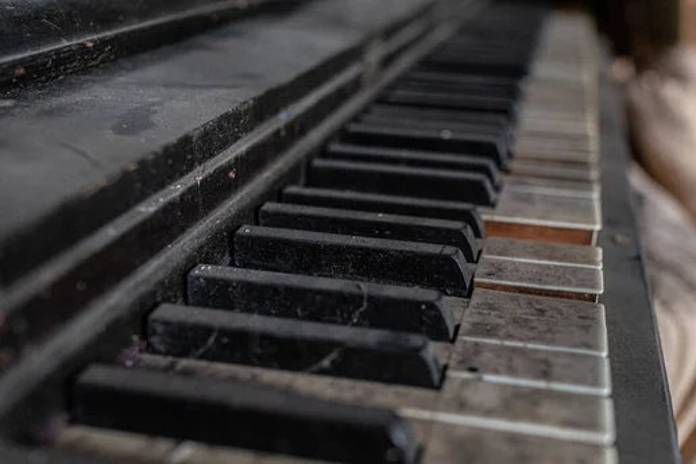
Give me the range from the camera to the cracked piano key at (244, 412). I need it in millimetres. Reply in plain English.
Answer: The distance from the camera to the cracked piano key at (244, 412) is 334mm.
The cracked piano key at (244, 412) — how long is it? I need it in millimetres. Reply in plain English.
Answer: Measured end to end, the cracked piano key at (244, 412) is approximately 87mm.
Where along the depth axis is the dusty white key at (524, 461), counting from the camera? I need it in millimetres. Reply in plain English.
Answer: From the lens, the dusty white key at (524, 461) is about 333mm away.
